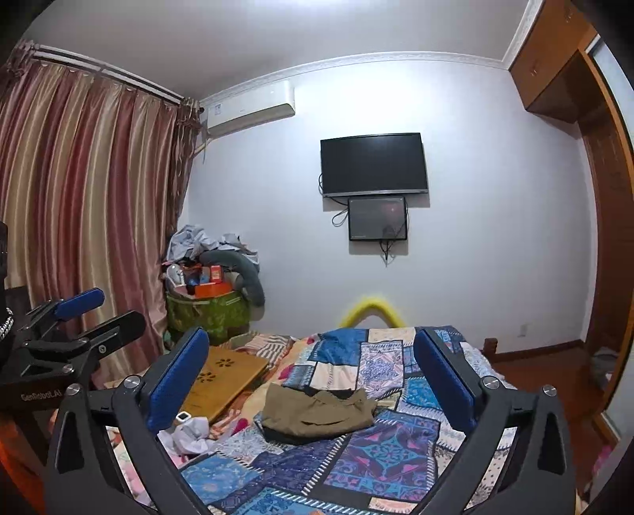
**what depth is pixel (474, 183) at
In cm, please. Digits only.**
137.5

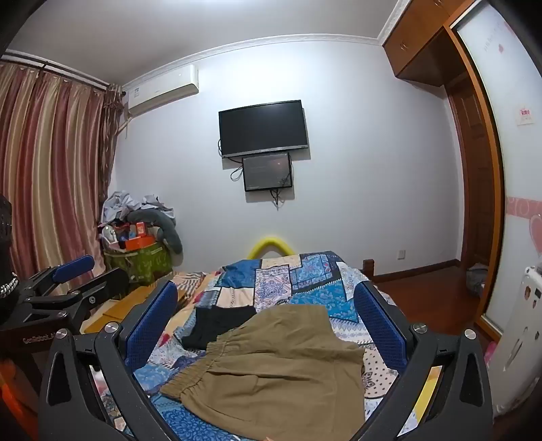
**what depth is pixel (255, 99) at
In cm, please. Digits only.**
163.1

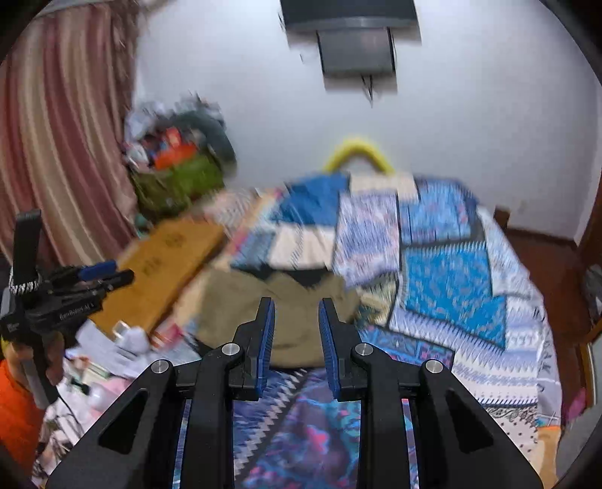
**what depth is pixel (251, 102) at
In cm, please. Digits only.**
126.7

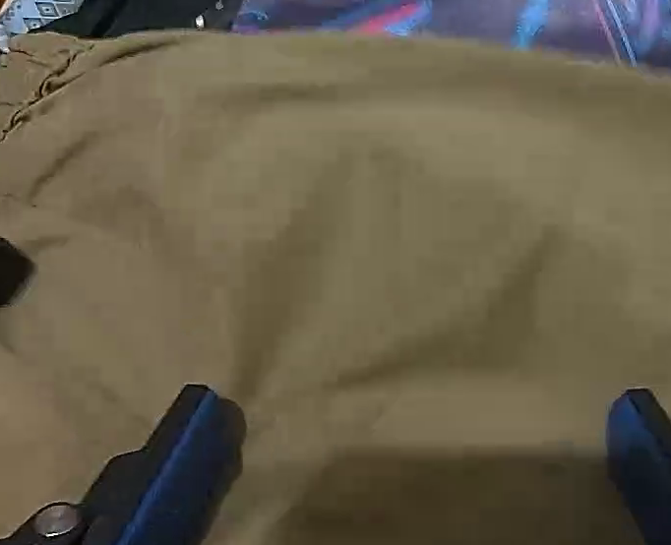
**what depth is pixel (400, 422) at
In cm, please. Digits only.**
11.0

